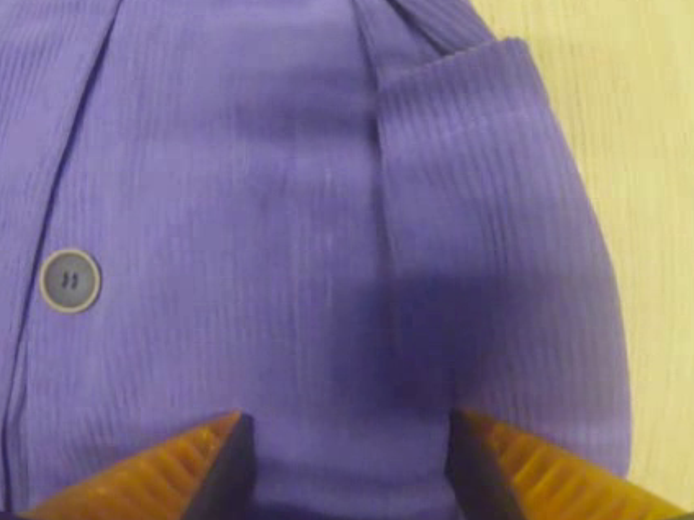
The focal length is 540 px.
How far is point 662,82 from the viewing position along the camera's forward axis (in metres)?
0.15

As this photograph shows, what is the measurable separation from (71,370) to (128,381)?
19 mm

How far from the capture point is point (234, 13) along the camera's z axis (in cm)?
15.0

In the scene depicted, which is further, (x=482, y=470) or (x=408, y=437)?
(x=408, y=437)

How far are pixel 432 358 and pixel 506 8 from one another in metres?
0.13

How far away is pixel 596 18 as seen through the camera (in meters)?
0.15

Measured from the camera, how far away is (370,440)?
13.5cm

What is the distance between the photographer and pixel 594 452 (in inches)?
4.81

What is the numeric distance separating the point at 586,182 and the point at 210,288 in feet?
0.38

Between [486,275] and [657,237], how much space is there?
6.5 cm

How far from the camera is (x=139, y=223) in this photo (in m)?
0.14

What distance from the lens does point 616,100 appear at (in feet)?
0.49

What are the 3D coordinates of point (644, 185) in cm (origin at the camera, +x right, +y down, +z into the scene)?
(9.3, -2.4, 14.4)

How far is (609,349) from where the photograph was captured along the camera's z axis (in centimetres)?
11.7

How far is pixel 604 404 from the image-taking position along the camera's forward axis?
0.12 meters

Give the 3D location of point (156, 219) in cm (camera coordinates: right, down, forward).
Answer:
(-5.4, -1.2, 14.1)

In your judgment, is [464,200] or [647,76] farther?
[647,76]

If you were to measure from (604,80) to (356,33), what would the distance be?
0.09 meters

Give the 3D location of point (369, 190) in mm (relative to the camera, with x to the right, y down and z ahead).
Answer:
(6, -21, 141)

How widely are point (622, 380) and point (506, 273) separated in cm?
4.6

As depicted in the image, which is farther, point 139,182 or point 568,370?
point 139,182
